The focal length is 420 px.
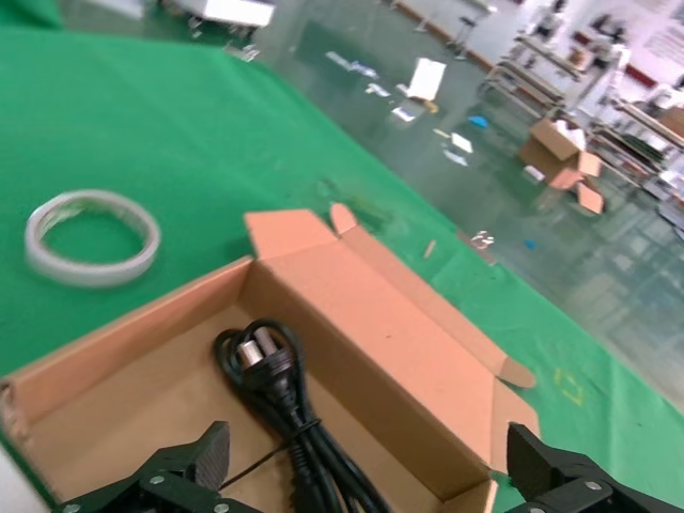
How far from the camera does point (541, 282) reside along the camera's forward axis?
259.2 cm

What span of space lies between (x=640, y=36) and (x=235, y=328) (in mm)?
7388

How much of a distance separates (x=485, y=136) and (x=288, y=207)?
4140mm

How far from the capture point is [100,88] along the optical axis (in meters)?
0.487

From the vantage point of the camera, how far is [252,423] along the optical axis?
0.290 meters

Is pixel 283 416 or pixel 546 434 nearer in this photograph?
pixel 283 416

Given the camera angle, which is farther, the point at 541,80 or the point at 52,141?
the point at 541,80

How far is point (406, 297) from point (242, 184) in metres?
0.229

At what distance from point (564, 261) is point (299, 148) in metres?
2.933

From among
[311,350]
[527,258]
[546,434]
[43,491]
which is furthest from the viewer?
[527,258]

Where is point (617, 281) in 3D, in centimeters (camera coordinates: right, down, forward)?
(212.7, 17.6, 323.4)

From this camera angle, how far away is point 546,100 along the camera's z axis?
19.192 ft

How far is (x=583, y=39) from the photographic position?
5974mm

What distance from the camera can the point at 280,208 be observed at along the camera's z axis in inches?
19.02

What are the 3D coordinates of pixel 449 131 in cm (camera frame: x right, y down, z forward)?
(94.2, -114.0, 374.7)

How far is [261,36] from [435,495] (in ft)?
11.563

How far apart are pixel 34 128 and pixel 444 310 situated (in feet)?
1.506

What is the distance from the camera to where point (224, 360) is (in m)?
0.307

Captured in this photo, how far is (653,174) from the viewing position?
571.4 cm

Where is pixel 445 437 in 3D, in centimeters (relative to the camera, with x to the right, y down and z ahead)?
(7.3, 12.9, 30.0)

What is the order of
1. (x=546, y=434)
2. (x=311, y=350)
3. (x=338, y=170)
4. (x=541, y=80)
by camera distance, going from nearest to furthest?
(x=311, y=350) → (x=546, y=434) → (x=338, y=170) → (x=541, y=80)

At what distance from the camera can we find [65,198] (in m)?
0.330

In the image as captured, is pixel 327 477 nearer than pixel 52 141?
Yes
